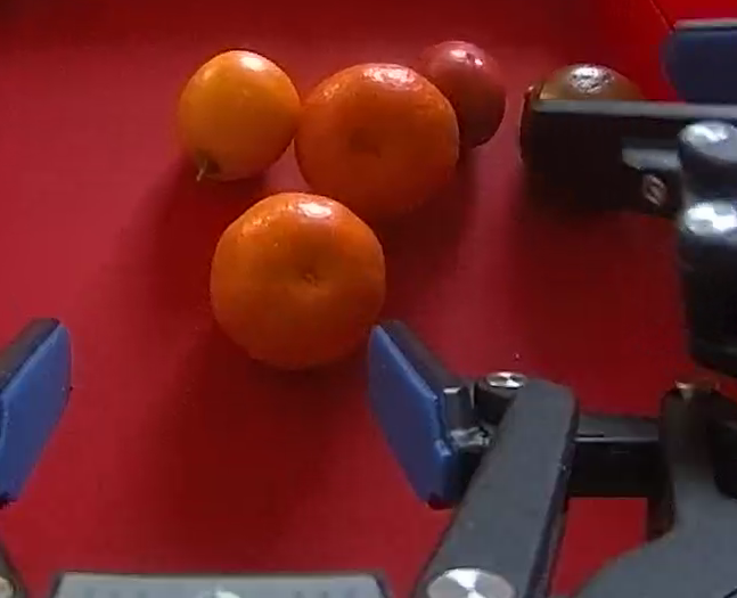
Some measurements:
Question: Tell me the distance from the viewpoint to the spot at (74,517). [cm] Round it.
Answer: Looks like 17 centimetres.

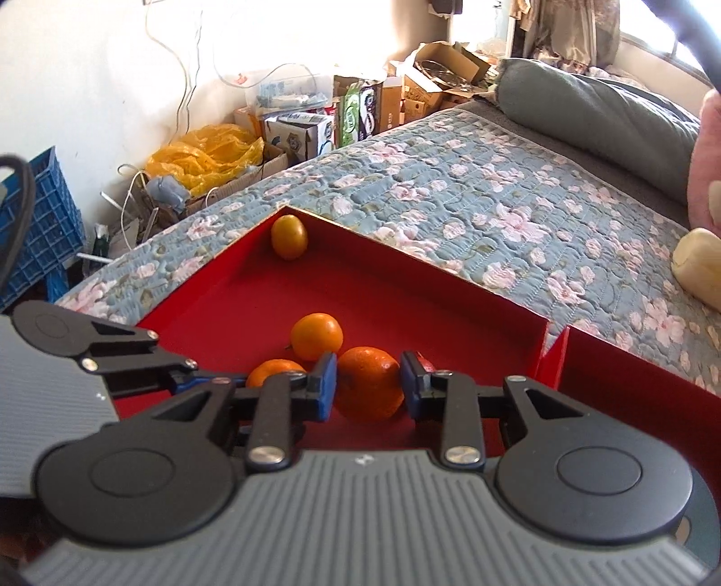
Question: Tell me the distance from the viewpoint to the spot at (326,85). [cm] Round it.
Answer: Looks like 106 centimetres.

